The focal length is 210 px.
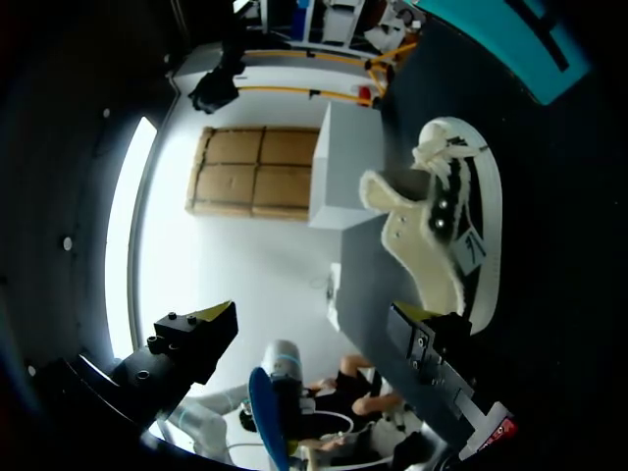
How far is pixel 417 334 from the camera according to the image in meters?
0.076

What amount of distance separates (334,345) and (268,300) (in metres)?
0.685

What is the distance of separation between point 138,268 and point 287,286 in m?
1.442

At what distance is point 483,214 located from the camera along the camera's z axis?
0.476 ft

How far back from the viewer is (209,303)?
1487 millimetres

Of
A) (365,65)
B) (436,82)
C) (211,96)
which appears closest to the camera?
(436,82)

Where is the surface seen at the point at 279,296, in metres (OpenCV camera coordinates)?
(-0.275, 0.503, 1.572)

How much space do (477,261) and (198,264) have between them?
5.819 feet

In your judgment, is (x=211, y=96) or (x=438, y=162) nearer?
(x=438, y=162)

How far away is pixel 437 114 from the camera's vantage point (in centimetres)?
24.6

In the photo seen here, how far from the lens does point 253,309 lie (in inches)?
60.38

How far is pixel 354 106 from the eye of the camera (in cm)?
46.8

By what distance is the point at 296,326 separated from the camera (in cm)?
156.5

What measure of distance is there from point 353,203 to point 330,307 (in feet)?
4.021

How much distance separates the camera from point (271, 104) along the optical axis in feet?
5.770

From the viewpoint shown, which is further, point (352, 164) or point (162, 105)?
point (162, 105)

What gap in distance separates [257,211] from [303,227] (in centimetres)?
38.4

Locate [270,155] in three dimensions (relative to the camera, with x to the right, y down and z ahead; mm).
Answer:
(-356, -629, 1589)

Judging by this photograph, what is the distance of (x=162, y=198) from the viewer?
1534mm

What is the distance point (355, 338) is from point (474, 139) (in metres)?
0.572

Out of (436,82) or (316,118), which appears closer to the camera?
(436,82)

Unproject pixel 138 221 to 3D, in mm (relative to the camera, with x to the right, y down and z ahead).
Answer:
(-1677, -111, 1467)

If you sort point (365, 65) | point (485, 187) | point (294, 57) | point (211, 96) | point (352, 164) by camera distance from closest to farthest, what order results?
1. point (485, 187)
2. point (352, 164)
3. point (211, 96)
4. point (365, 65)
5. point (294, 57)
